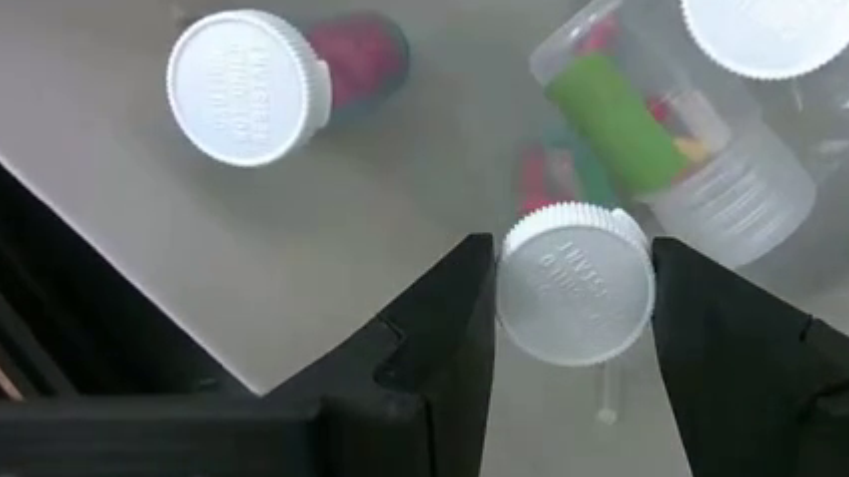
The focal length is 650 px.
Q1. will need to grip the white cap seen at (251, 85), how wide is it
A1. 2.8 centimeters.

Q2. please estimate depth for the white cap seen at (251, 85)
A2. 11.4 centimeters.

